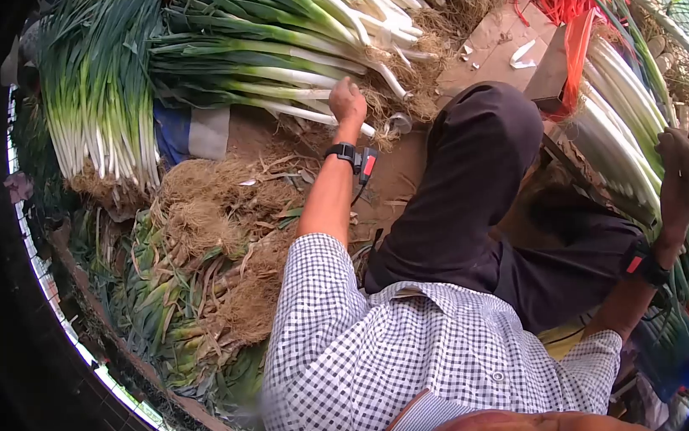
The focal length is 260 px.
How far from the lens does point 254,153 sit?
0.818 meters

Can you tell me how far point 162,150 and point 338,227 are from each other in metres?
1.044

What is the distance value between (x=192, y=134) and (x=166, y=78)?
0.278 metres

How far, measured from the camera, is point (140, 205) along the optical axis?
103.7 centimetres

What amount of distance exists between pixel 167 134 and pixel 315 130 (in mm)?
725

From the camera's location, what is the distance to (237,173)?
803 mm

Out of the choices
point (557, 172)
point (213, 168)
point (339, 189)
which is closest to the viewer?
point (339, 189)

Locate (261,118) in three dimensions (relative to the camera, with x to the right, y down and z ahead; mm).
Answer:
(-270, -306, 752)

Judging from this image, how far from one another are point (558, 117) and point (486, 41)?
402 millimetres

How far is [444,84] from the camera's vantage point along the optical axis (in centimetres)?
60.2

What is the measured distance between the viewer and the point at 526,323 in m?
0.369

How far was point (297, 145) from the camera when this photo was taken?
2.574 feet

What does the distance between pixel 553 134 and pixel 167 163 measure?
1.523 meters

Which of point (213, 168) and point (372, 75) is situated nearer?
point (372, 75)

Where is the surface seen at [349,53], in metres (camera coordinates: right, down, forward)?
(0.006, -0.383, 0.523)

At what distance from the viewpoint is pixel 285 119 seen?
73.4 centimetres

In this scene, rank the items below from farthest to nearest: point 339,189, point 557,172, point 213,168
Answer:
1. point 213,168
2. point 557,172
3. point 339,189

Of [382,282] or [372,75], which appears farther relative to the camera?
[372,75]

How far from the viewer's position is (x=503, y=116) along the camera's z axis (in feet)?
0.757

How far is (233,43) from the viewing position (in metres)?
0.576

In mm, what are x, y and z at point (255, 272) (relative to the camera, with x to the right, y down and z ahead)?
(-263, 169, 718)

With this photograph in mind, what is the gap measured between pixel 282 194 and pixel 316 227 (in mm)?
449
